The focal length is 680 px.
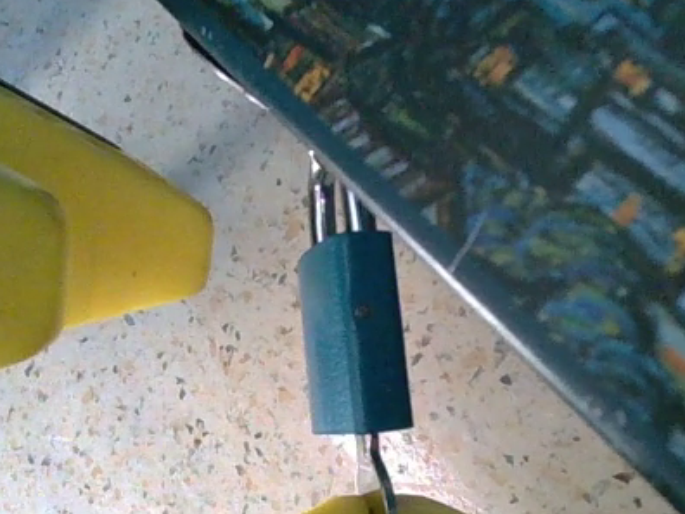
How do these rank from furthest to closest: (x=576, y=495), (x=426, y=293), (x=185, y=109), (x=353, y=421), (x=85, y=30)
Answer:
1. (x=85, y=30)
2. (x=185, y=109)
3. (x=426, y=293)
4. (x=576, y=495)
5. (x=353, y=421)

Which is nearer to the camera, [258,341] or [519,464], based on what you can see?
[519,464]

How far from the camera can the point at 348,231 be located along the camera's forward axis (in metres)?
0.086

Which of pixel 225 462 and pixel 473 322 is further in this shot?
pixel 225 462

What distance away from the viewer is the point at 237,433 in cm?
16.0

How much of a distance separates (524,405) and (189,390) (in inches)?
3.43

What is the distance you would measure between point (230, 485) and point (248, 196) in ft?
0.228

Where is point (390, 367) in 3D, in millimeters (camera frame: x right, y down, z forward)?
(6, 13, 81)

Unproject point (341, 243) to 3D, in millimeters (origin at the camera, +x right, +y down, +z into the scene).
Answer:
(0, -2, 84)

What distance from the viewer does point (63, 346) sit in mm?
203

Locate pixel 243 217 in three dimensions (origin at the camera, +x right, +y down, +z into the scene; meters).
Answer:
(-0.024, -0.010, 0.169)

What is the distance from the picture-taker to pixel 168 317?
17.9 centimetres

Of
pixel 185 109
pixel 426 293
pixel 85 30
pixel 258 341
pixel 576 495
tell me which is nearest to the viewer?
pixel 576 495

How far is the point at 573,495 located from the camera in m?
0.114

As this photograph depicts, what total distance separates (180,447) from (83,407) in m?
0.041

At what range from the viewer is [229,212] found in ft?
0.566

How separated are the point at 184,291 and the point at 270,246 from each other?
0.044 metres

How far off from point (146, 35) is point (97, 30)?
0.025m

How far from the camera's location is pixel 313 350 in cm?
8.7

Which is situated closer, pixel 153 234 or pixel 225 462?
pixel 153 234

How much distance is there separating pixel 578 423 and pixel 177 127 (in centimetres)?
13.0

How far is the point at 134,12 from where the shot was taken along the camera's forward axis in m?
0.208

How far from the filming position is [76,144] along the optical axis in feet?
0.380
